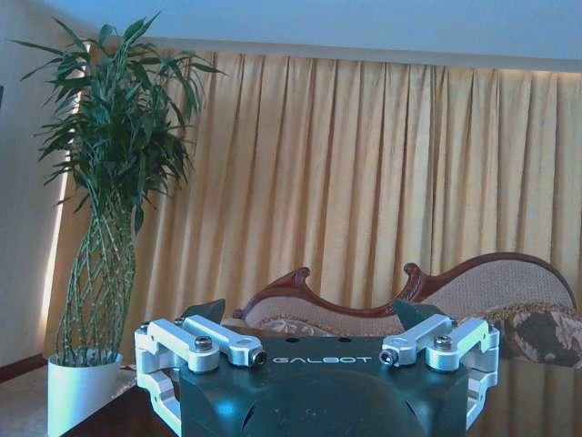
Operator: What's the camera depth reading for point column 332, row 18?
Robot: 1.95 meters.
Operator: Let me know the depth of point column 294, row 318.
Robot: 1.64 meters.
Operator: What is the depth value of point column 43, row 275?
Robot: 2.40 meters.
